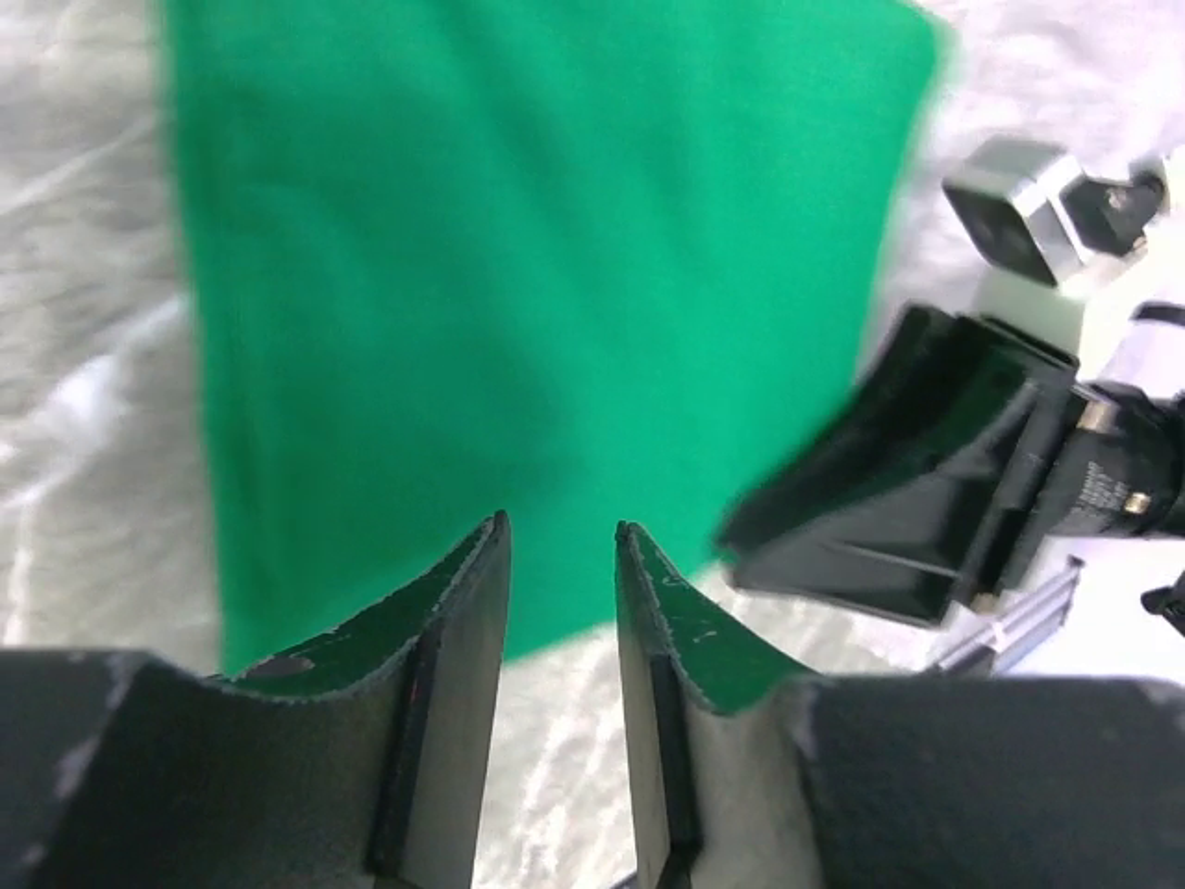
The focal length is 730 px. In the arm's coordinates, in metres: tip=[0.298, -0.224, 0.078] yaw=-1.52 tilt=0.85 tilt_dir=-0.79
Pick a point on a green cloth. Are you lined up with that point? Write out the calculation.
Green cloth: at (532, 258)
Where the gripper would land if lowered straight down: (428, 456)
Gap right in the picture ≈ 0.032 m
Gap up in the picture ≈ 0.049 m
Picture right, in the arm's axes = (cos(yaw), sin(yaw)) = (cos(-1.52), sin(-1.52)) = (0.051, -0.999)
Picture up, in the arm's axes = (-sin(yaw), cos(yaw)) = (0.999, 0.051)
Move = gap right * picture right + gap up * picture up = 0.032 * (0.051, -0.999) + 0.049 * (0.999, 0.051) = (0.051, -0.029) m
Target = tip + move = (0.298, -0.224) + (0.051, -0.029) = (0.349, -0.253) m
Length of the move = sqrt(0.051^2 + (-0.029)^2) = 0.059 m
Lined up (within 0.02 m)? 0.059 >= 0.02, so no
